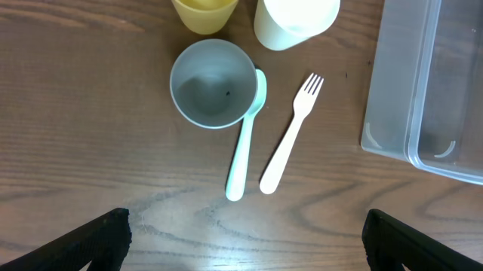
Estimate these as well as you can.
Current distance from fingertips to the white fork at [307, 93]?
(A) 24.7 centimetres (B) 17.1 centimetres
(A) 24.7 centimetres
Current distance from fingertips to the yellow cup at [205, 14]?
(A) 37.0 centimetres (B) 19.1 centimetres (C) 71.5 centimetres
(B) 19.1 centimetres
Current distance from fingertips to the light blue spoon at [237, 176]?
(A) 20.5 centimetres (B) 29.8 centimetres
(A) 20.5 centimetres
Current distance from fingertips to the white cup at [290, 21]?
(A) 11.5 centimetres (B) 19.2 centimetres
(B) 19.2 centimetres
